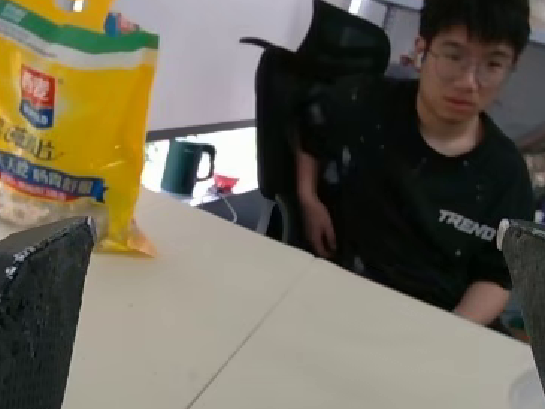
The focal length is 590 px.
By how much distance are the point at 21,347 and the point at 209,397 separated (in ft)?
1.466

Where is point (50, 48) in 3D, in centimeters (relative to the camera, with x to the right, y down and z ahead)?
(-22.3, -15.6, 57.3)

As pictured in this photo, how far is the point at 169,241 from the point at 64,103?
23.8cm

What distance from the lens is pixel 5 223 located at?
0.644 meters

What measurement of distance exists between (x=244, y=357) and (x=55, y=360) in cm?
49.6

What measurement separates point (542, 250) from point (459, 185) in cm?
107.2

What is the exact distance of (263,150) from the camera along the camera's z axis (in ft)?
4.039

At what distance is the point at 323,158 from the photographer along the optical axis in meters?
1.245

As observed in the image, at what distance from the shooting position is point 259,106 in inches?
47.87

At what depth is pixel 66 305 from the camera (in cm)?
8.7

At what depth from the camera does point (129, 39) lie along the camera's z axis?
0.584 metres

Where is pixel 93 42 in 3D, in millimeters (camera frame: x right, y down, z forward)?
(-177, -160, 567)

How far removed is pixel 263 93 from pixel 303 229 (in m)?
0.292

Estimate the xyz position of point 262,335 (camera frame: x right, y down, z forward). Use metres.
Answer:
(-0.012, 0.135, 0.609)

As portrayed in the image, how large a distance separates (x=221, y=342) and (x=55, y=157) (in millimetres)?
255

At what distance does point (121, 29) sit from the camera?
57.6 centimetres

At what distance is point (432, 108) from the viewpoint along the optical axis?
3.470 ft

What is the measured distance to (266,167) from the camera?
1.236m
